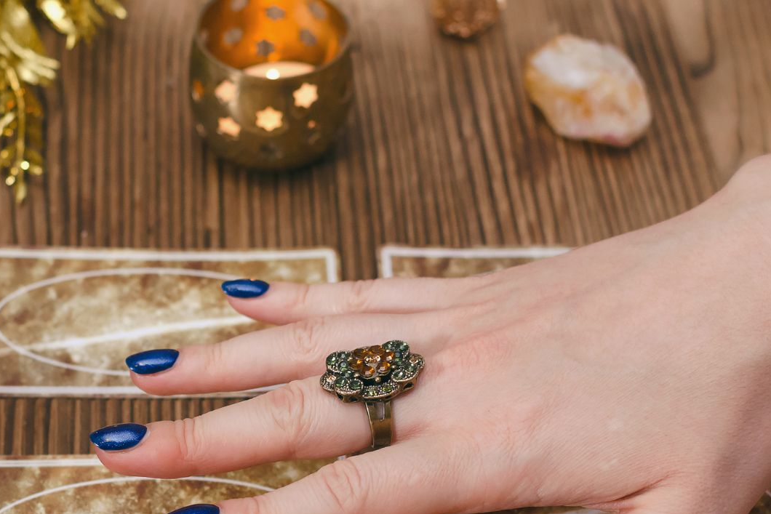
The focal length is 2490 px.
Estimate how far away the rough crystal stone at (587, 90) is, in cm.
79.3
